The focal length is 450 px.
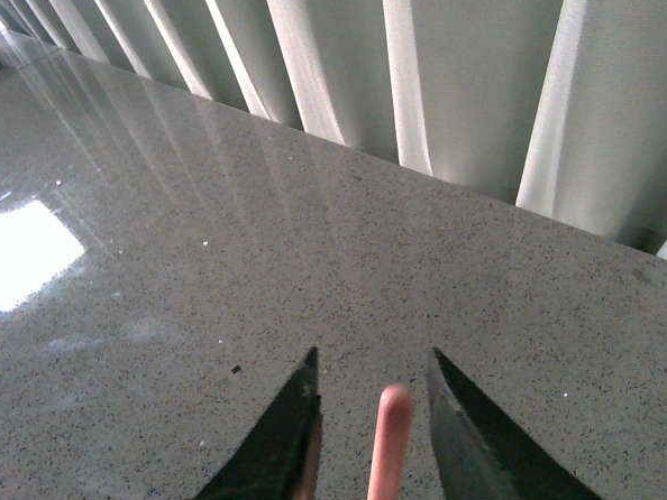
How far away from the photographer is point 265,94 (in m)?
0.592

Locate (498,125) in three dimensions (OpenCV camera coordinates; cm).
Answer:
(15.0, -11.4, 41.0)

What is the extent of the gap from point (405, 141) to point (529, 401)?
28.0 cm

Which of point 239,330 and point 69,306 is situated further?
point 69,306

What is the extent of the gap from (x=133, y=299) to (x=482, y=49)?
1.305ft

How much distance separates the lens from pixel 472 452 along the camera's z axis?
6.9cm

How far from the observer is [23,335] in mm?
447

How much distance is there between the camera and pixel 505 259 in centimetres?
39.1

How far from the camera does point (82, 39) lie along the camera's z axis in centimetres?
92.4

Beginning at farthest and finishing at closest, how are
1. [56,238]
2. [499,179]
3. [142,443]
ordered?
[56,238]
[499,179]
[142,443]

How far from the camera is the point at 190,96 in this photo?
74.0 centimetres

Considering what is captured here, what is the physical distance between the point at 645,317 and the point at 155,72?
0.807 m

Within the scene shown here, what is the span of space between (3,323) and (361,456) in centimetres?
41.0

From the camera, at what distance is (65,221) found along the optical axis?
22.53 inches

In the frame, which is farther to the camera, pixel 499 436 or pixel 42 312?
pixel 42 312

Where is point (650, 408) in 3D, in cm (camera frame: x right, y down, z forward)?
(20.4, 10.2, 28.6)

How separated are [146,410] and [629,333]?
0.376m

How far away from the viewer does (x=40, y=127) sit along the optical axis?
0.792 m

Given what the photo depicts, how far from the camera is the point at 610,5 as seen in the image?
0.256 meters

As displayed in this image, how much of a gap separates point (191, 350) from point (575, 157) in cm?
35.4

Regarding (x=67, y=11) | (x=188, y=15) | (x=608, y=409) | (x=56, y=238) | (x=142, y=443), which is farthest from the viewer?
(x=67, y=11)

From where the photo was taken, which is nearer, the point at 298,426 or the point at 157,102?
the point at 298,426

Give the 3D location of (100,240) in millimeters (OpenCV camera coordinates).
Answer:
(-279, -11, 528)
